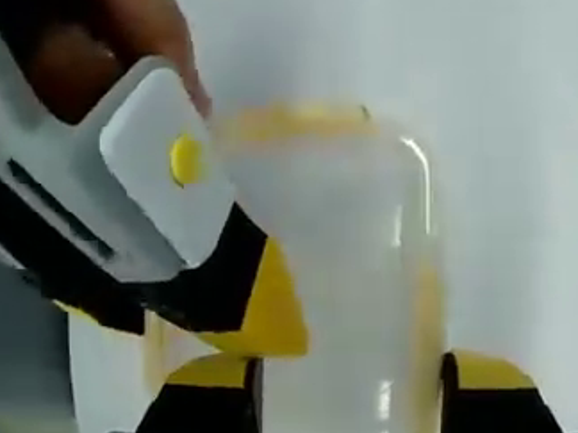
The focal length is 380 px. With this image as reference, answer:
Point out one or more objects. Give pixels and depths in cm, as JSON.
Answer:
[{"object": "container", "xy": [336, 326], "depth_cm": 19.4}]

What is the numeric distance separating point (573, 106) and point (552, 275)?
0.315 ft

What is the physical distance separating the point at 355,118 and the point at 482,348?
0.142 meters

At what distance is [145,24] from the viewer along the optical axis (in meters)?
0.060

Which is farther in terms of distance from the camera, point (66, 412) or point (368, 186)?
point (66, 412)

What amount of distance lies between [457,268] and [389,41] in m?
0.137

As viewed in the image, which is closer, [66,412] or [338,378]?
[338,378]

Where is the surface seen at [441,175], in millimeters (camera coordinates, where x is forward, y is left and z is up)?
(184, -79, 21)

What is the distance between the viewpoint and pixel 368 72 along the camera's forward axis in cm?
20.6

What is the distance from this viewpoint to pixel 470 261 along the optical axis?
173 millimetres

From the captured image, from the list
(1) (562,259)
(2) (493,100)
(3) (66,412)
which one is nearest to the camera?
(1) (562,259)

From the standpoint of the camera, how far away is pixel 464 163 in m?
0.180

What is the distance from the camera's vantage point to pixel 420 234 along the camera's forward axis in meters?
0.185

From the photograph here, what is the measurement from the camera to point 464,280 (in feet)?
0.568

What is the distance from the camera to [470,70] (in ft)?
0.605

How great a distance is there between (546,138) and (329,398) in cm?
18.4

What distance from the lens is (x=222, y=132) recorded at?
0.236 m

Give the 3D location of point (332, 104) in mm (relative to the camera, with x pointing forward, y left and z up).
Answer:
(211, -25, 65)
